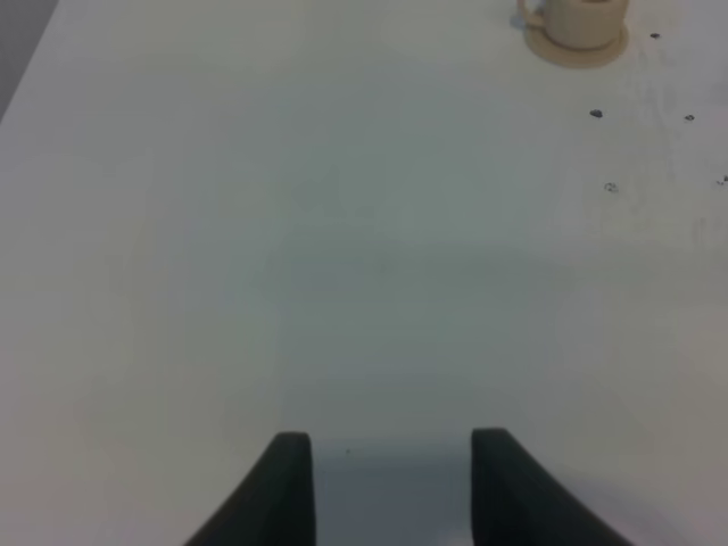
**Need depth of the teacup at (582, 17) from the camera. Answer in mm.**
470mm

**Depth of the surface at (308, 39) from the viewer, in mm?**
509mm

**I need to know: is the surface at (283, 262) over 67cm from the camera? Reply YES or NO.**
NO

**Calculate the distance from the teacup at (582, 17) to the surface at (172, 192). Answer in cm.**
29.6cm

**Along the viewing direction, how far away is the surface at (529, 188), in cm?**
43.2cm

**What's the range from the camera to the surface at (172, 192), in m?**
0.432m

